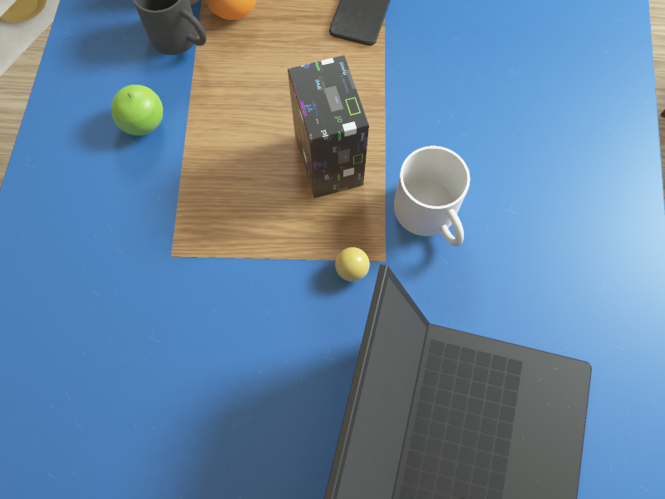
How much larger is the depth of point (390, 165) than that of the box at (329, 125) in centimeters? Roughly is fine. 16 centimetres
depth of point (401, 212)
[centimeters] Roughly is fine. 82 centimetres
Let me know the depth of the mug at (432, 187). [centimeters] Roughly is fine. 86 centimetres
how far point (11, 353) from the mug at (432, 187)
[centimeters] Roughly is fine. 57 centimetres
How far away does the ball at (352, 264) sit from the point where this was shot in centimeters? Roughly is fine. 78 centimetres
